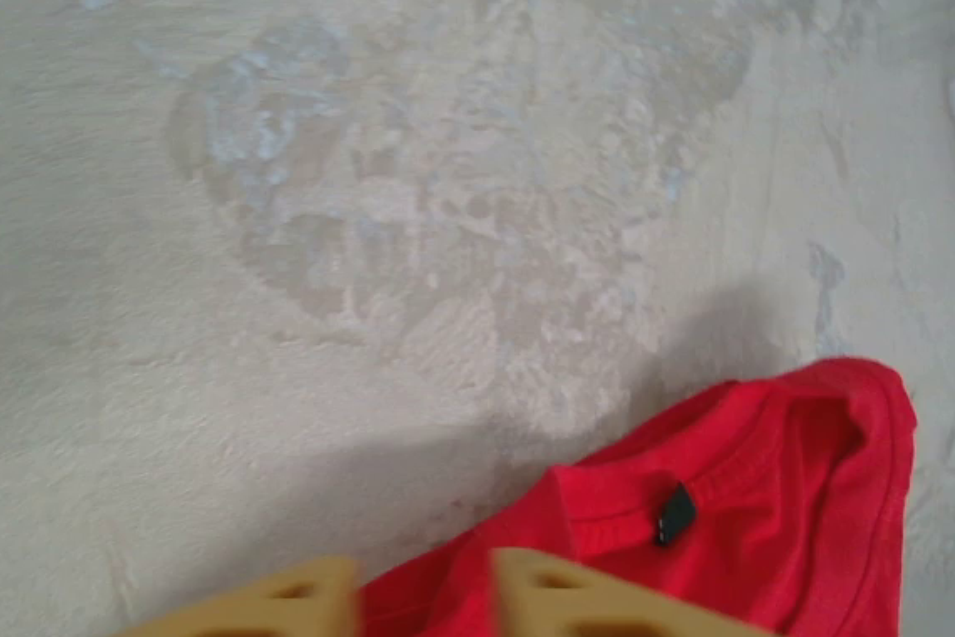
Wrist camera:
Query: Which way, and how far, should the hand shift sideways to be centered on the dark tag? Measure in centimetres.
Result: right 7.7 centimetres
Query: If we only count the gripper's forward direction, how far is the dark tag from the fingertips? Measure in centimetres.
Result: 8.5 centimetres
